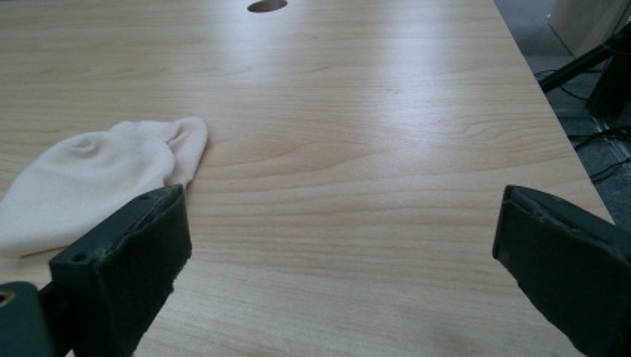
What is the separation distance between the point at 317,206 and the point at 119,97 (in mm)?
207

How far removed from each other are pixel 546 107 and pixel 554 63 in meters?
1.73

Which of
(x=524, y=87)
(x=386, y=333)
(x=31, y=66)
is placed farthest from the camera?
(x=31, y=66)

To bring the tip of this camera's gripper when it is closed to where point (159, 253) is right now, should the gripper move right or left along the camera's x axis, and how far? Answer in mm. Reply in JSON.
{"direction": "left", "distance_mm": 44}

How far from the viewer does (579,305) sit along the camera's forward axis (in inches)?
2.59

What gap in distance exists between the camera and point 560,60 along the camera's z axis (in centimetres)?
153.5

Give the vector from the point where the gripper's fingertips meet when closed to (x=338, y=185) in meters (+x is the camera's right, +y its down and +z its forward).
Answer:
(0.004, -0.003, 0.057)

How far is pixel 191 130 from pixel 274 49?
5.15 inches

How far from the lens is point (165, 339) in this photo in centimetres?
12.1

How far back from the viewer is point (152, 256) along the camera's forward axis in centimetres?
7.0

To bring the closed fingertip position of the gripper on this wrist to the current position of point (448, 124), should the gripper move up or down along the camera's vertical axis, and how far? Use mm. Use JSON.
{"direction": "up", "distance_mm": 39}

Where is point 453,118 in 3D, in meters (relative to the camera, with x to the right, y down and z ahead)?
(0.086, -0.037, 0.201)

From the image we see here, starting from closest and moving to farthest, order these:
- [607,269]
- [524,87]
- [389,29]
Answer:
[607,269]
[524,87]
[389,29]

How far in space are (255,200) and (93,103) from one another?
0.624 ft

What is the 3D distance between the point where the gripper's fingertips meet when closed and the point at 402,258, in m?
0.05

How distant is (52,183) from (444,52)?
0.925 ft

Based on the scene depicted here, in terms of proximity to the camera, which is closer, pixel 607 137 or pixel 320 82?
pixel 320 82

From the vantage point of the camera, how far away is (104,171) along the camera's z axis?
0.17m

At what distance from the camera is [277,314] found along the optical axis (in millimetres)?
124

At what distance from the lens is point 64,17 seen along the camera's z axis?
0.45 meters

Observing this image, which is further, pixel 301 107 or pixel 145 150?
pixel 301 107

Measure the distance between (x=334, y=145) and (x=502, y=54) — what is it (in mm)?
167

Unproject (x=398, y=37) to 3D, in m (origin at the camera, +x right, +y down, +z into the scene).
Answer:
(0.075, -0.127, 0.292)

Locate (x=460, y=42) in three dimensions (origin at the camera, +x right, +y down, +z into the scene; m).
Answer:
(0.124, -0.115, 0.273)

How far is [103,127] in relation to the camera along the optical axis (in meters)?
0.23

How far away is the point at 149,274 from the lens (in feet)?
0.23

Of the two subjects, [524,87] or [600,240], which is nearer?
[600,240]
